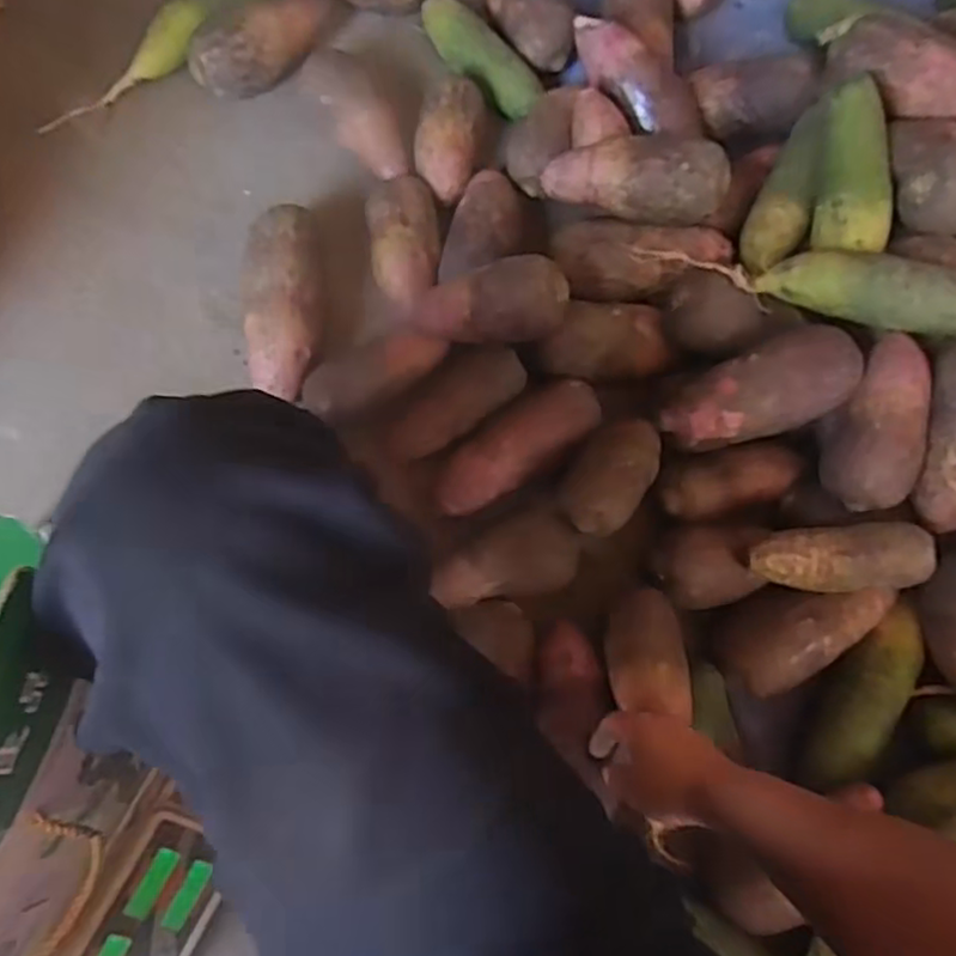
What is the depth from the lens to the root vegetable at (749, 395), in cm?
67.1
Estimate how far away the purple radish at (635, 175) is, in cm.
72.2
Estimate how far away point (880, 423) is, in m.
0.640
